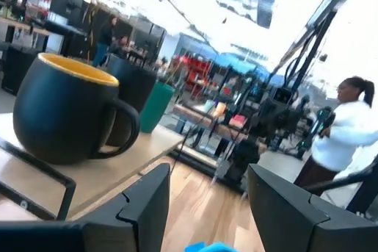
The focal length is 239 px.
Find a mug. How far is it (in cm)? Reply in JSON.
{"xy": [65, 110], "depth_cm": 24.2}
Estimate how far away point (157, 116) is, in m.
0.504
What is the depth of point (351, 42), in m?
4.049
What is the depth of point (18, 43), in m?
3.575
